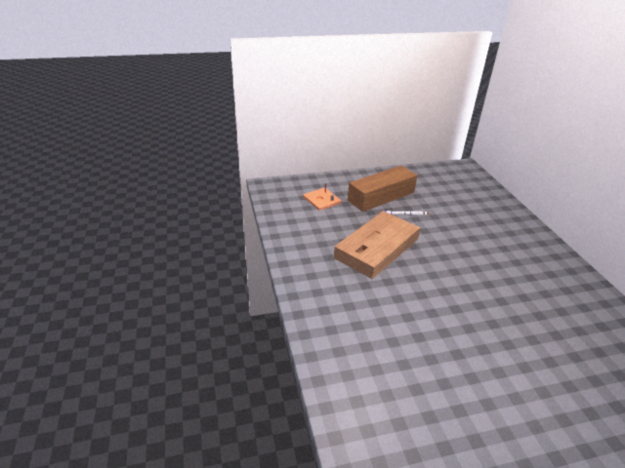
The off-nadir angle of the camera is 53 deg.
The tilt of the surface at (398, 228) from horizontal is 0 deg.
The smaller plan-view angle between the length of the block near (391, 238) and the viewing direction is 39 deg.
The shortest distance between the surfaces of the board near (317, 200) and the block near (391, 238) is 14.2 centimeters.
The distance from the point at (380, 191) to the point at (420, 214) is 13.1 centimeters.
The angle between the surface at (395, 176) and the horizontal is 1 deg.
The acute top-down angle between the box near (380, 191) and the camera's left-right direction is 34 deg.
